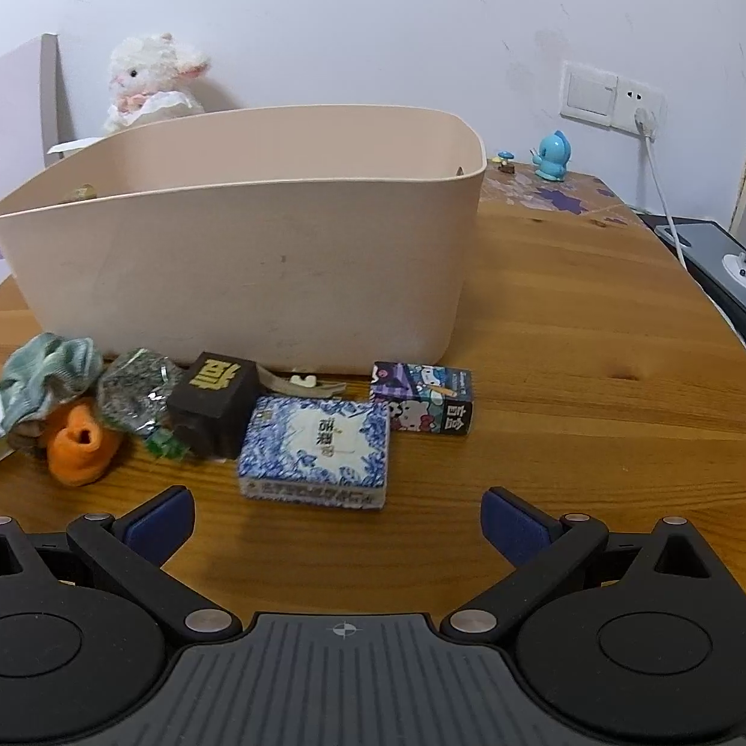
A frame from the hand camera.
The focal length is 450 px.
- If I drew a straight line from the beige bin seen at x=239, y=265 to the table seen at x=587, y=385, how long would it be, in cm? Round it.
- I'd say 21 centimeters.
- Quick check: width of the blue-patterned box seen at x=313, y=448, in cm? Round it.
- Somewhere near 6 centimeters.
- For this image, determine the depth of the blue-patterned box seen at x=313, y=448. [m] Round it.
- Approximately 0.19 meters.
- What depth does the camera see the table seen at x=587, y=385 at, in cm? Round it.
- Its depth is about 24 centimeters.
